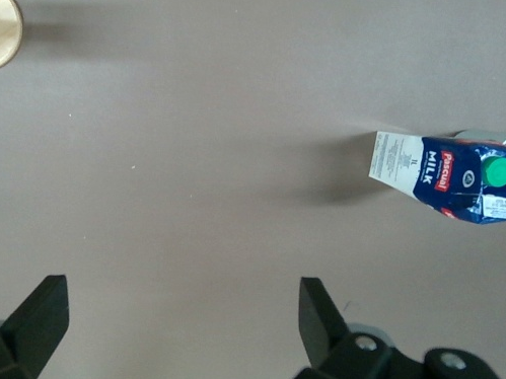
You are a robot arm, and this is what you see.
> How much more forward travel do the fingers need to be level with the green cap at [499, 170]?
233 mm
> Does aligning the hand with the green cap at [499, 170] involve moving right?
Yep
> In image space from the wrist cam, does the gripper go up or down toward the green cap at [499, 170]?
Up
